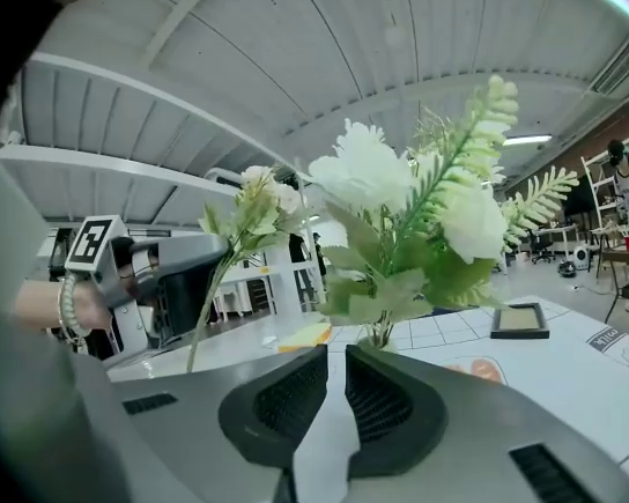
pixel 433,318 camera distance (m) = 0.41
distance camera to pixel 311,147 (m) = 2.68
depth margin pixel 269,256 over pixel 235,177 (m) = 0.63
pixel 319,116 depth value (m) = 2.01
